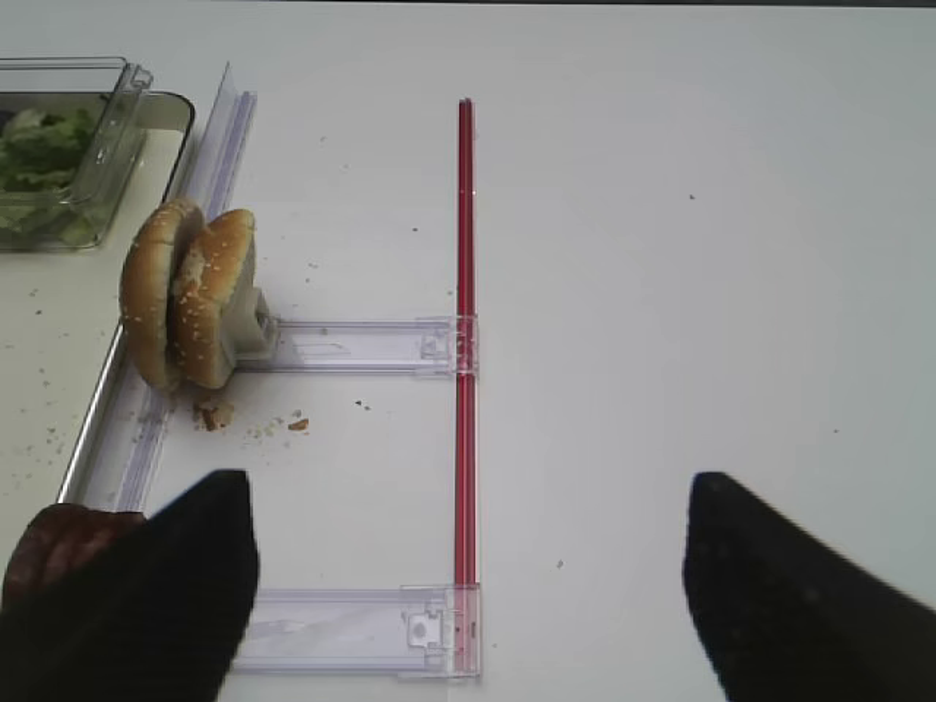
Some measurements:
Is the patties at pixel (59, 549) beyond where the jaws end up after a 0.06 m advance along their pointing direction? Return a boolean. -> True
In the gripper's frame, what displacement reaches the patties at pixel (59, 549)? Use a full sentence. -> The TCP reaches the patties at pixel (59, 549) after a tool-frame translation of 6.0 in to the left, 3.9 in down and 4.7 in forward.
